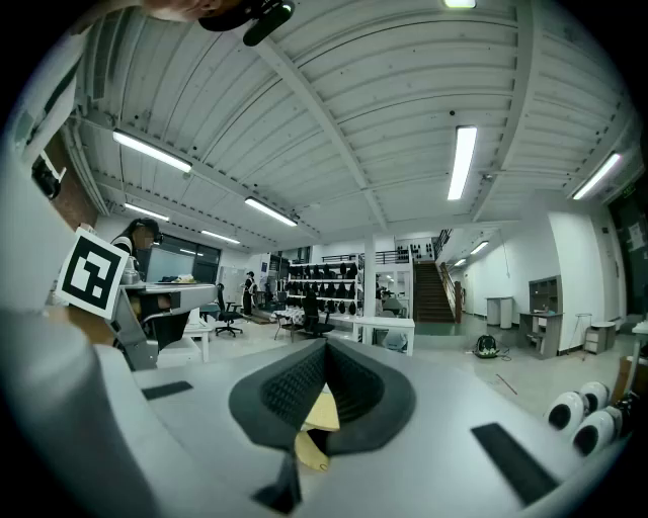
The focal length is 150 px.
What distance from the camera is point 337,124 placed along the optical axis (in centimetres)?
135.2

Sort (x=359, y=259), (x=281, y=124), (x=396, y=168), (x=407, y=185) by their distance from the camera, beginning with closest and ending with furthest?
(x=281, y=124)
(x=396, y=168)
(x=407, y=185)
(x=359, y=259)

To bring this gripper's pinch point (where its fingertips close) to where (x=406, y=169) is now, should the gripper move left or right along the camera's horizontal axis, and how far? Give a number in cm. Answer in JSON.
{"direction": "right", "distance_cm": 118.0}

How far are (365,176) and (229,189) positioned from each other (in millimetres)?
2250

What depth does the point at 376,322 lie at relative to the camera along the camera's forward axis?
2.03 m

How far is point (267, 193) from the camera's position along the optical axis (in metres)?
2.70

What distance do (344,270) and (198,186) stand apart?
351.0 cm

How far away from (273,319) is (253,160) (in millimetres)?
3118

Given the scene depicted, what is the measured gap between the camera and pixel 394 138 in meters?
1.44

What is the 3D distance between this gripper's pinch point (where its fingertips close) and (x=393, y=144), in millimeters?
2249

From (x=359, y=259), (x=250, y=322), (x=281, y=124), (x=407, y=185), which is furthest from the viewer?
(x=250, y=322)

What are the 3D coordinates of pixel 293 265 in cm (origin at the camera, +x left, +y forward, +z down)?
(94.0, 419.4, 8.0)

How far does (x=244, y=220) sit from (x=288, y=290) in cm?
229.0

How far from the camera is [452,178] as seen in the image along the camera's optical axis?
1.40 metres

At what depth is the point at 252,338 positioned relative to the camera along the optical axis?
3053mm

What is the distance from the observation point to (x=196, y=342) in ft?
6.99

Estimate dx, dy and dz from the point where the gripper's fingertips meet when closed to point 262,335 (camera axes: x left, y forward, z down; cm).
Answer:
(155.8, 326.3, 172.3)

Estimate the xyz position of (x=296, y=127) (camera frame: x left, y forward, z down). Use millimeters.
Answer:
(357, 1421, -1572)

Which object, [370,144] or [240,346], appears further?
[240,346]

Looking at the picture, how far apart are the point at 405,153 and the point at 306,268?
3256 millimetres

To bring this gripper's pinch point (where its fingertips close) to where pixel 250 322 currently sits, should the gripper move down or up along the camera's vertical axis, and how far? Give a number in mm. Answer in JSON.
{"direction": "down", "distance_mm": 1866}

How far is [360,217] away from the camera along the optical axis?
3.44m

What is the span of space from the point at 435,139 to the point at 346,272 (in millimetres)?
2837

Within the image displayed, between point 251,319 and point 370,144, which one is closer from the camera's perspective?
point 370,144

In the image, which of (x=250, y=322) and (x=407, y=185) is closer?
(x=407, y=185)

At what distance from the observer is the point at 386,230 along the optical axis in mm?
3589

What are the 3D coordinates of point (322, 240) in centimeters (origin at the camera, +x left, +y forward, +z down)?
(12.7, 441.2, -65.5)
